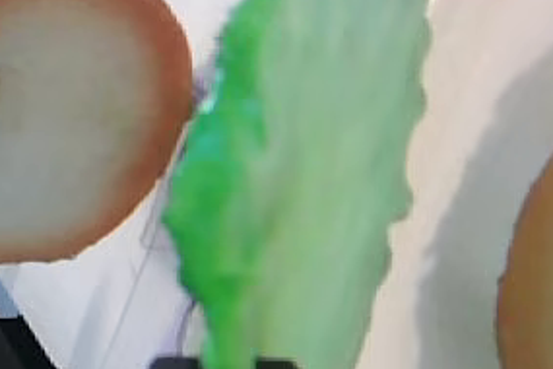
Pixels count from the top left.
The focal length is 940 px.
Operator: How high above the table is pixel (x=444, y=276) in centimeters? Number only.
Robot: 0.0
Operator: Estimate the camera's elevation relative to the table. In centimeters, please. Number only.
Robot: 18.7
